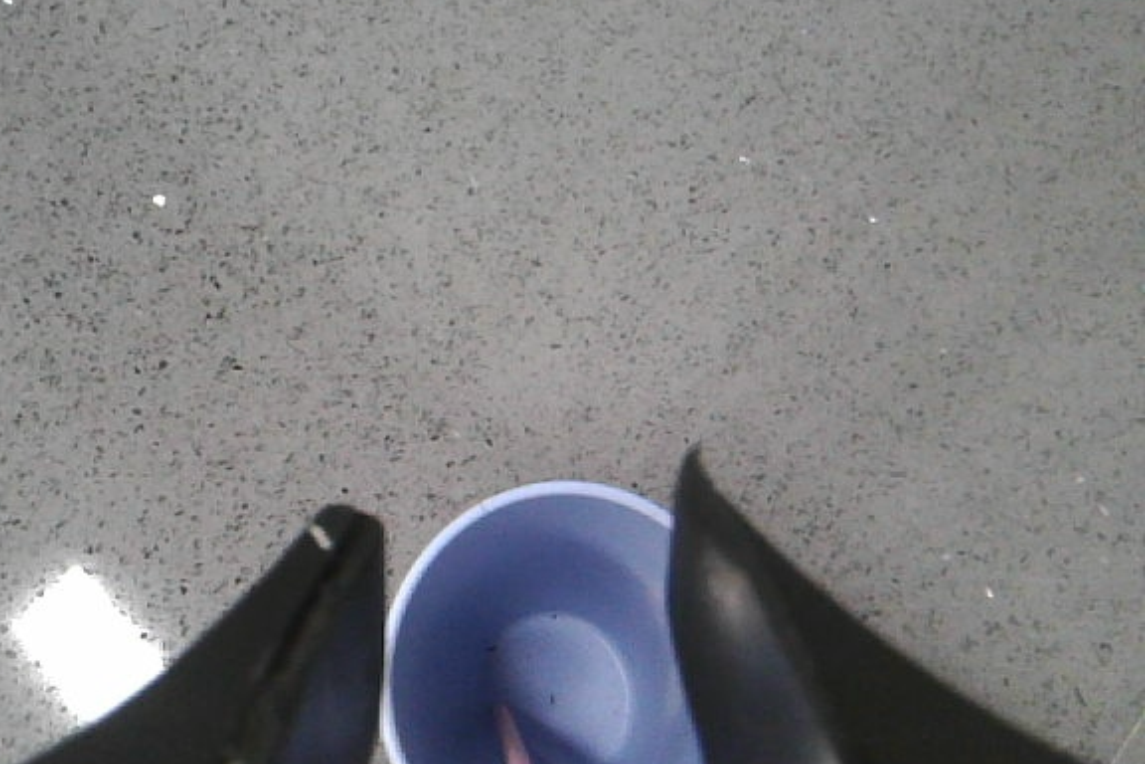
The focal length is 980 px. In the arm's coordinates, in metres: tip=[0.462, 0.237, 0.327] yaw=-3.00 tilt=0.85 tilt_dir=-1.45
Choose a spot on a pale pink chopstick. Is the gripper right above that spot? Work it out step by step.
Pale pink chopstick: pixel (505, 727)
Where the gripper would land: (516, 725)
Error right in the image ≈ -0.003 m
Error up in the image ≈ -0.001 m
Image right, in the arm's axes = (cos(yaw), sin(yaw)) = (cos(-3.00), sin(-3.00)) = (-0.990, -0.141)
Image up, in the arm's axes = (-sin(yaw), cos(yaw)) = (0.141, -0.990)
Move = error right · image right + error up · image up = -0.003 · (-0.990, -0.141) + (-0.001) · (0.141, -0.990) = (0.003, 0.001) m
Goal = tip + move = (0.462, 0.237) + (0.003, 0.001) = (0.465, 0.238) m
Length of the move = √(0.003² + 0.001²) = 0.003 m
Lined up (within 0.02 m)? 0.003 < 0.02, so yes
